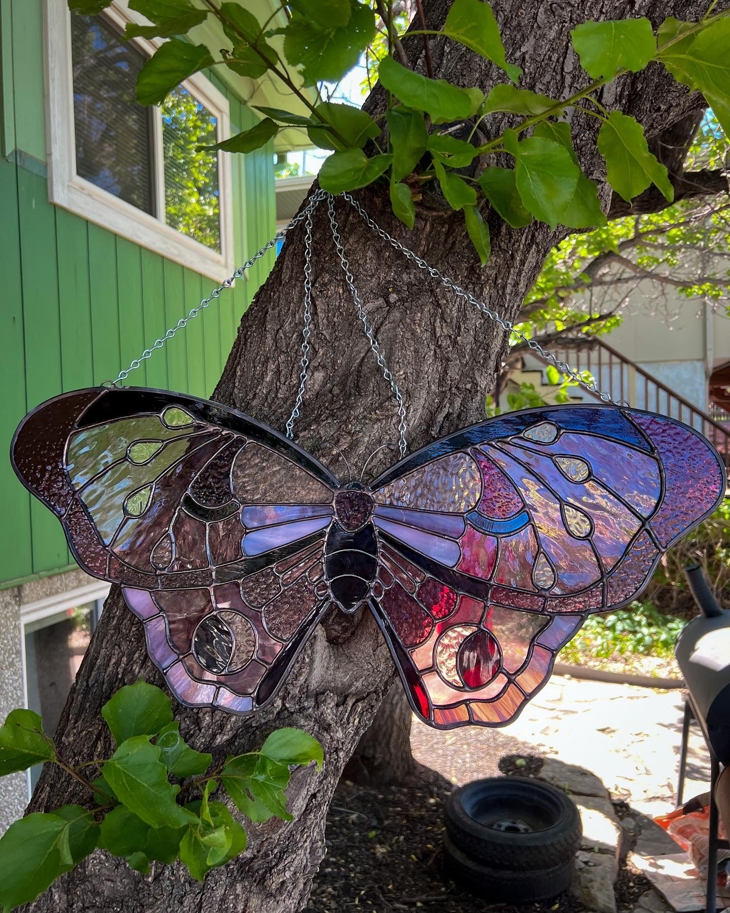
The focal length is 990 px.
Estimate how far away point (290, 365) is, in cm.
96.9
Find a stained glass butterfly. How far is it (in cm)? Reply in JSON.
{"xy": [378, 547], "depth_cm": 84.9}
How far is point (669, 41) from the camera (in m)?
0.800
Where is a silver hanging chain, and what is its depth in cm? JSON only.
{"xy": [483, 309], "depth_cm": 92.3}
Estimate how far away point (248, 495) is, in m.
0.867
